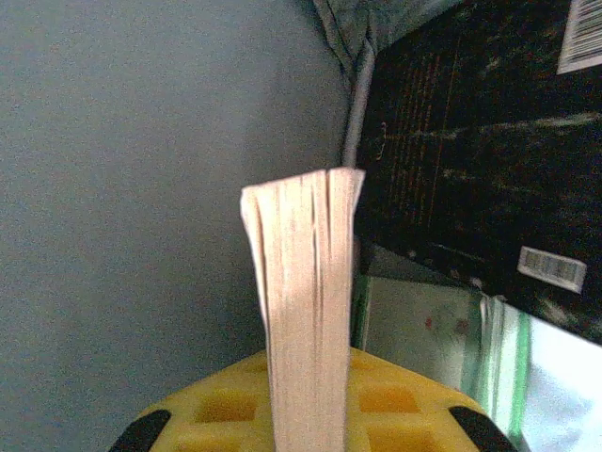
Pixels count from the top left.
Q: The spot at pixel (10,266) and the spot at pixel (490,243): distance, in millimeters? Roughly is fine. Answer in JSON.
A: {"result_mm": 209}
Q: Find the distance between the spot at pixel (483,104) and the camera. In millimeters, please. Roughly is fine. Answer in JSON.
A: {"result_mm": 175}
Q: Compare the depth of the spot at pixel (501,308) and the spot at pixel (449,167); which is closer to the camera? Answer in JSON.
A: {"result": "spot at pixel (501,308)"}
Q: How far off is the spot at pixel (531,435) from whoever took this picture, in millimeters? Roughly is fine. Answer in JSON.
A: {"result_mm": 149}
Q: Tell me the distance from the camera to the spot at pixel (490,243). In millimeters, please. Roughly is fine. Answer in JSON.
A: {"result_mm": 163}
Q: distance between the spot at pixel (531,435) and the spot at pixel (416,169), in millimeters? Roughly is fine. Answer in JSON.
A: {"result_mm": 141}
Q: How far away does the spot at pixel (416,169) sit from the point where this was shot, in millimeters? Roughly is fine. Answer in JSON.
A: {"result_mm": 219}
